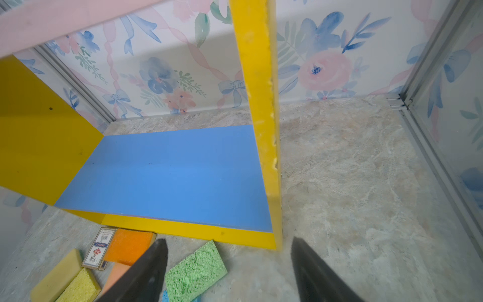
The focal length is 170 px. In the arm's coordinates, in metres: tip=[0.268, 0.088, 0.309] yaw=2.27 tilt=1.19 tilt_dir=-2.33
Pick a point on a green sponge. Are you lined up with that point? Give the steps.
Green sponge: at (197, 273)
Spot straight below the gripper: (267, 288)
Error right in the picture ≈ -0.133 m
Error up in the picture ≈ 0.023 m
Picture right, in the arm's axes = (cos(yaw), sin(yaw)) = (cos(2.27), sin(2.27)) = (-0.644, 0.765)
Picture up, in the arm's axes = (-sin(yaw), cos(yaw)) = (-0.765, -0.644)
Move = error right * picture right + error up * picture up = -0.133 * (-0.644, 0.765) + 0.023 * (-0.765, -0.644) = (0.068, -0.117) m
Target = tip + move = (0.268, 0.088) + (0.068, -0.117) = (0.336, -0.029) m
Distance to move = sqrt(0.068^2 + (-0.117)^2) = 0.135 m
Lined up (within 0.02 m)? 0.135 >= 0.02, so no
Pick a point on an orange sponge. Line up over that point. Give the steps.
Orange sponge: at (129, 244)
Spot straight below the gripper: (267, 288)
Error right in the picture ≈ -0.321 m
Error up in the picture ≈ 0.086 m
Picture right, in the arm's axes = (cos(yaw), sin(yaw)) = (cos(2.27), sin(2.27)) = (-0.644, 0.765)
Picture up, in the arm's axes = (-sin(yaw), cos(yaw)) = (-0.765, -0.644)
Move = error right * picture right + error up * picture up = -0.321 * (-0.644, 0.765) + 0.086 * (-0.765, -0.644) = (0.141, -0.301) m
Target = tip + move = (0.268, 0.088) + (0.141, -0.301) = (0.409, -0.213) m
Distance to move = sqrt(0.141^2 + (-0.301)^2) = 0.332 m
Lined up before moving (within 0.02 m)? 0.332 >= 0.02, so no
